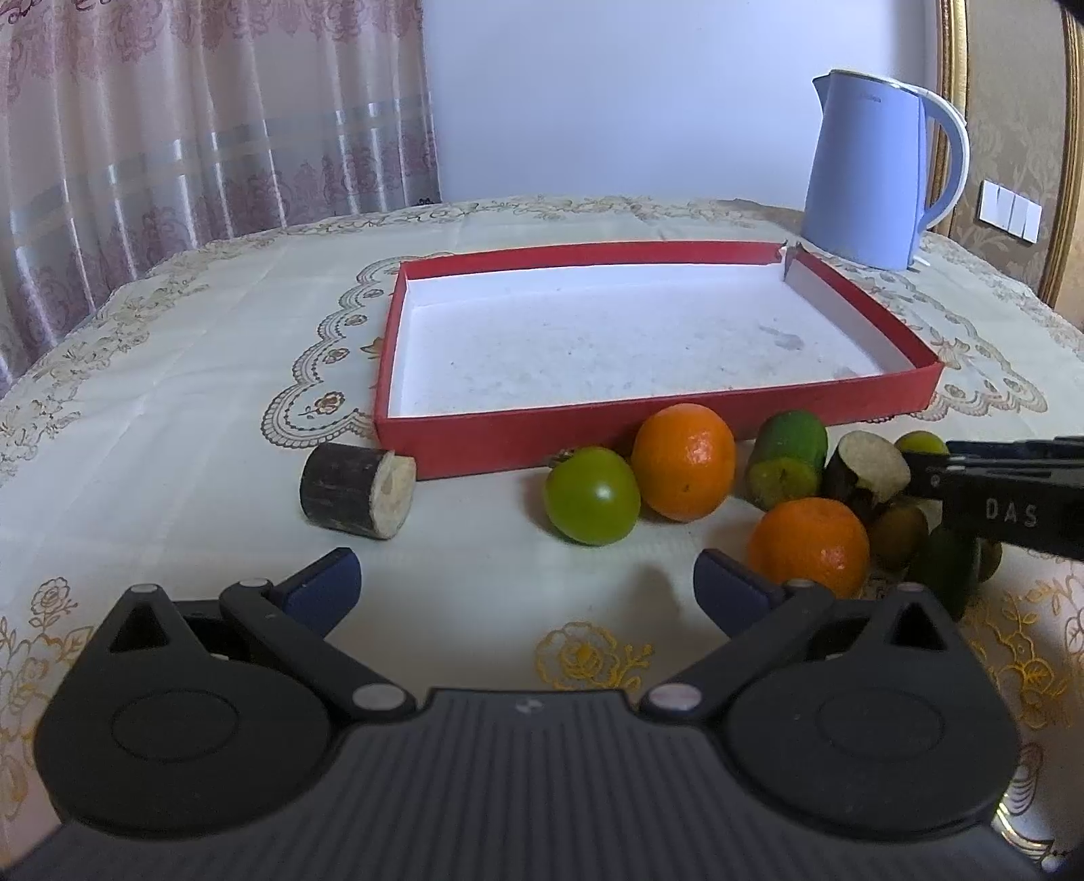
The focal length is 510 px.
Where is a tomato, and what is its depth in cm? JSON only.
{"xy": [593, 493], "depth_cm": 17.0}
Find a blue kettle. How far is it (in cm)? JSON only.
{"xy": [867, 212], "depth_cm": 42.9}
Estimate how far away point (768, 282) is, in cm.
36.9
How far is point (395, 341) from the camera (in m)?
0.26
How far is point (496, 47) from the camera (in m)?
0.97
